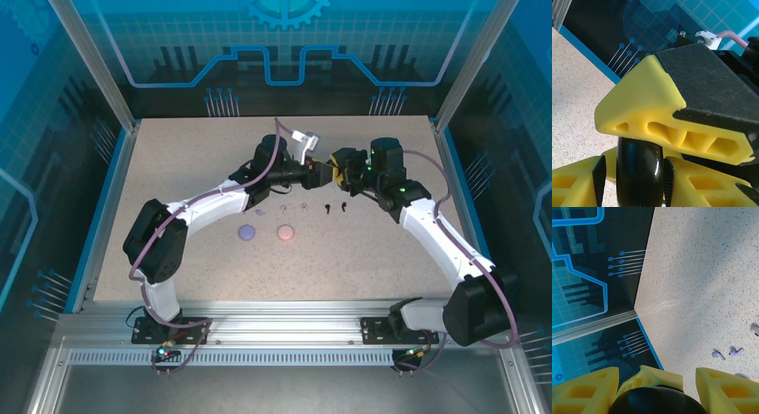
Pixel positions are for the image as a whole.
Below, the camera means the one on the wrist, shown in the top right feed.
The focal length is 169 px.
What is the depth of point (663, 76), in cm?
6.1
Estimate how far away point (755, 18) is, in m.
0.421
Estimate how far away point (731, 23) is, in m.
0.443
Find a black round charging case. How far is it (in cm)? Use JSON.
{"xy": [639, 172], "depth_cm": 7.2}
